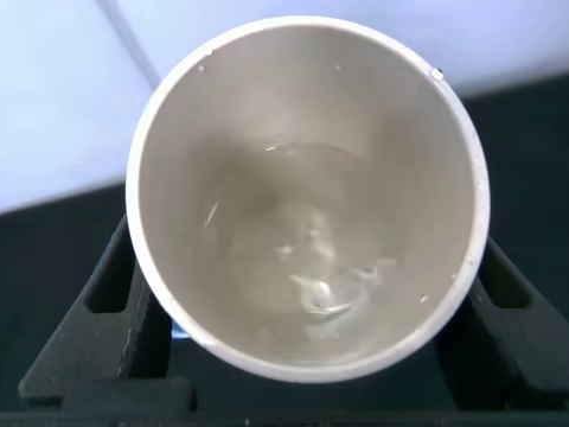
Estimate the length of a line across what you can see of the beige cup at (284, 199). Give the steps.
Physical size ≈ 6.9 cm
Edges: (127, 199), (488, 199)
Size in pixels = 488 − 127 = 361 px
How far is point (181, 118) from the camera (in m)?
0.089
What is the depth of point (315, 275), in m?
0.123
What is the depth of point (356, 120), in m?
0.104
